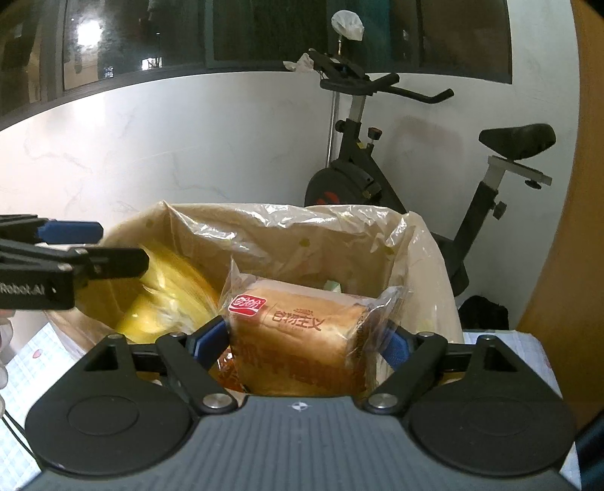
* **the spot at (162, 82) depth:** 33.3 in
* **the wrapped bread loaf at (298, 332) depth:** 4.1 in
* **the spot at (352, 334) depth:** 3.8 in
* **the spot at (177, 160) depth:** 39.7 in
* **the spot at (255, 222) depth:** 11.0 in
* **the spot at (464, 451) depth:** 1.3 in
